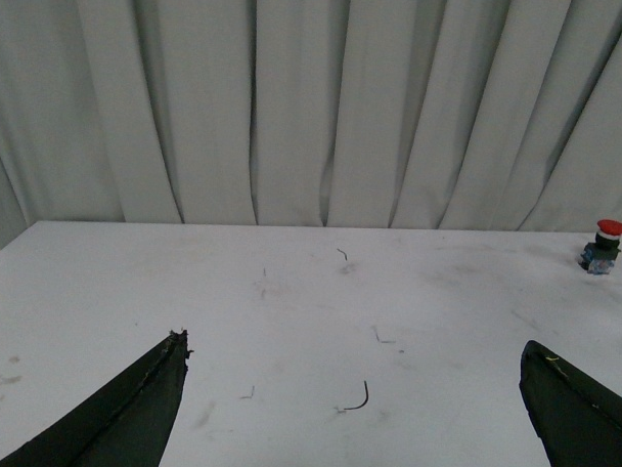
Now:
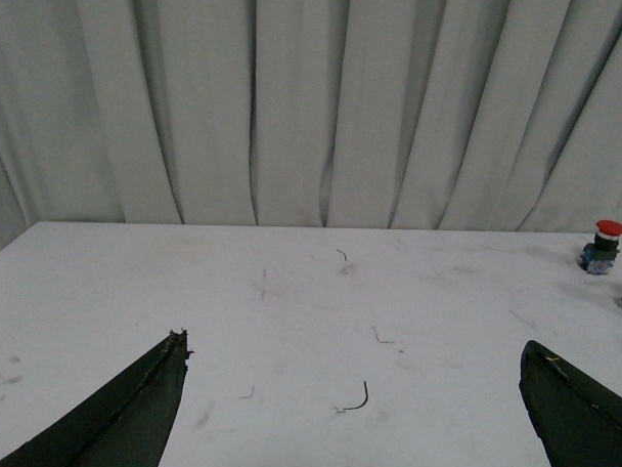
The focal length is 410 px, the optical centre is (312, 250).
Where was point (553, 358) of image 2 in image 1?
on the gripper
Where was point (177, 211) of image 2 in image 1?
[177, 210]
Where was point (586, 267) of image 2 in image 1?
[587, 267]
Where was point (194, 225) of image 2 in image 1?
[194, 225]
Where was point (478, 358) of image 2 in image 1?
[478, 358]
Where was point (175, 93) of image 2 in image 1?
[175, 92]
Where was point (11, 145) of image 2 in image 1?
[11, 145]
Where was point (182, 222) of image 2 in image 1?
[182, 221]
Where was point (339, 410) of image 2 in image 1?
[339, 410]
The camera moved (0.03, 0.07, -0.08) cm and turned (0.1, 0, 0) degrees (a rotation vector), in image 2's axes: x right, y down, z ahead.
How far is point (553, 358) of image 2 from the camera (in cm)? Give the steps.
Same point in image 1: it moves with the camera, so can't triangulate
Depth by eye ≈ 9.0 cm
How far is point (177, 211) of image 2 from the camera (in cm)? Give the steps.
Same point in image 1: (177, 210)
Lens distortion: small
With the camera's turn undone = (177, 210) rotated by (-0.1, 0, 0) degrees = (177, 211)
Shift in x = 177 − 177 = 0 px, too small to triangulate
Depth by eye ≈ 67.9 cm
